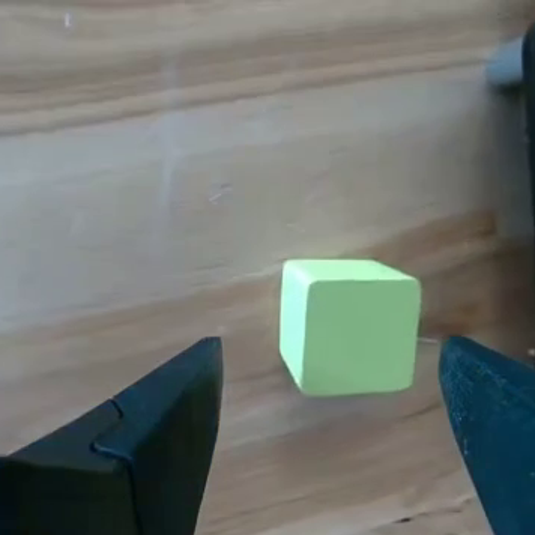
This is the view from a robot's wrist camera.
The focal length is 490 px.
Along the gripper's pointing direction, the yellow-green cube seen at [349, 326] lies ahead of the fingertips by 1.3 cm.
